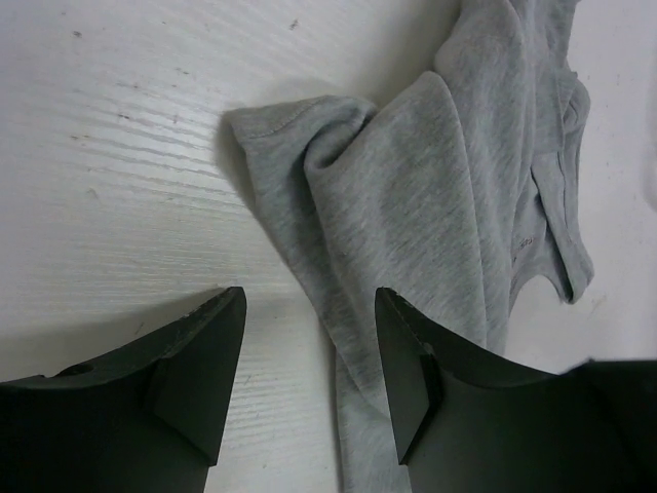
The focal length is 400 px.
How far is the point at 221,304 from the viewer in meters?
0.124

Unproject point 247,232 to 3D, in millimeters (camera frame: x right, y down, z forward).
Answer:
(-28, -7, 154)

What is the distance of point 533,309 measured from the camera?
0.319m

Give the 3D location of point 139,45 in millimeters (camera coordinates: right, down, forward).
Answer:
(-57, -65, 124)

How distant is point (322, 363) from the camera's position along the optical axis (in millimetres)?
184

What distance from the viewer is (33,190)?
111 millimetres

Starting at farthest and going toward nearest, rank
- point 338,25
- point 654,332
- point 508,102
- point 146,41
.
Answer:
1. point 654,332
2. point 508,102
3. point 338,25
4. point 146,41

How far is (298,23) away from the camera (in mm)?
159

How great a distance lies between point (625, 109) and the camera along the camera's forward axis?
16.12 inches

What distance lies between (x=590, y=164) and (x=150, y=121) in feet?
1.273

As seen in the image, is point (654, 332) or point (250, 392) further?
point (654, 332)

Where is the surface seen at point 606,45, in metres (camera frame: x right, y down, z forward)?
(0.259, -0.187, 0.360)

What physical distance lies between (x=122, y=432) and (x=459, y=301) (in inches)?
6.47

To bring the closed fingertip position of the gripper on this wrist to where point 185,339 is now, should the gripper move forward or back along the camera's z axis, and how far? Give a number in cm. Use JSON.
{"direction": "back", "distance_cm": 5.5}

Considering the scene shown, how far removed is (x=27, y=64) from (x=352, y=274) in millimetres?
125

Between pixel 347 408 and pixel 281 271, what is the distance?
0.254ft

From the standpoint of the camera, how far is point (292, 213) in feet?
0.527

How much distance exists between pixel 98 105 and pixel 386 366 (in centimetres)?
12.0

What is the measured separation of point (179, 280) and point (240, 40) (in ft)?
0.294

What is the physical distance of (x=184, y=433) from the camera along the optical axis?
3.50 inches

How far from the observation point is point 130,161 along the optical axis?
4.96 inches

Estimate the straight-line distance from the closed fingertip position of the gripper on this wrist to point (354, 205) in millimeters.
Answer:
39

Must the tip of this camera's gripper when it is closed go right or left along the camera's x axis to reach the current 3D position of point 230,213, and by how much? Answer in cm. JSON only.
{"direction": "left", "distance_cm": 2.9}

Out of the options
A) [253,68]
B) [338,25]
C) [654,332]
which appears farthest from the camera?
[654,332]

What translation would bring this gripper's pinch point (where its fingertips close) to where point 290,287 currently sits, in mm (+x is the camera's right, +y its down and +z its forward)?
(-8, -2, 19)

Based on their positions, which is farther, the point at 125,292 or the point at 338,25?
the point at 338,25

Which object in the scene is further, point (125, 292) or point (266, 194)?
point (266, 194)
